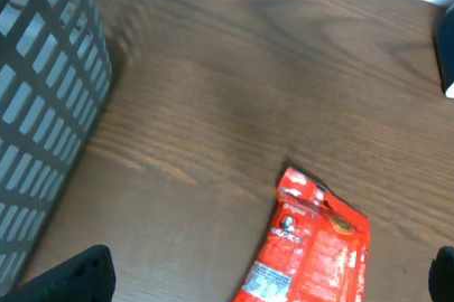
the grey basket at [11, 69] side-to-side offset relative to the gripper: Left by 5.8 in
jaw alignment to the red snack packet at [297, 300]: Right by 1.1 in, down by 9.1 in
the grey basket along-axis distance ahead of gripper: 5.2 in
forward distance from the fingertips along the gripper's pointing direction to the red snack packet: 7.2 in
